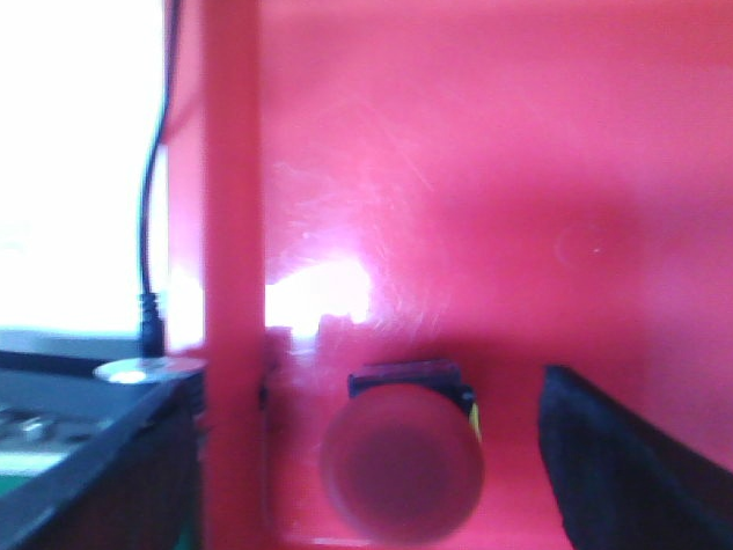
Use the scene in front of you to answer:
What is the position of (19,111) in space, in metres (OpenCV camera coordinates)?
(-0.134, -0.063, 0.220)

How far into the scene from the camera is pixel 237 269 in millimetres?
198

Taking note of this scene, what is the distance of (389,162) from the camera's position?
0.674ft

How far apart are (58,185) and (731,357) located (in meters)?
0.25

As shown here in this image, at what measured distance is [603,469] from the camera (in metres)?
0.09

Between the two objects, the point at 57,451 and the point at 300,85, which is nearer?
the point at 57,451

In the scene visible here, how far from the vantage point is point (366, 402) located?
0.13 m

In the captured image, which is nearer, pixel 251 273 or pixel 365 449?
pixel 365 449

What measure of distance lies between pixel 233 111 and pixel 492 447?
0.486 ft

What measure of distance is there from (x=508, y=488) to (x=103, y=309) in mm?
163

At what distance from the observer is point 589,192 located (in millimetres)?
200

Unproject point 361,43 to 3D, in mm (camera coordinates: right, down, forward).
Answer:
(-2, -83, 205)

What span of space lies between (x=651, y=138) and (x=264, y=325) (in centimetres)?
15.1

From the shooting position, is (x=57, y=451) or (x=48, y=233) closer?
(x=57, y=451)

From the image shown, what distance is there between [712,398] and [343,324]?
0.425 feet

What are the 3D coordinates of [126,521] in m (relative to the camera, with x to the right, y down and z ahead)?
(-0.036, 0.037, 0.086)

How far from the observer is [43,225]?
220 mm

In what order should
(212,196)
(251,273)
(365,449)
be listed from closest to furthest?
(365,449) < (212,196) < (251,273)

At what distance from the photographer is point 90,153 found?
0.22m

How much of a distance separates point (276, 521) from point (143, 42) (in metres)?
0.18

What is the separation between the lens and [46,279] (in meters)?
0.22

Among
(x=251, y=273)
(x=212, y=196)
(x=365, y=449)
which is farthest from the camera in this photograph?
(x=251, y=273)

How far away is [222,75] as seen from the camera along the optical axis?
189mm
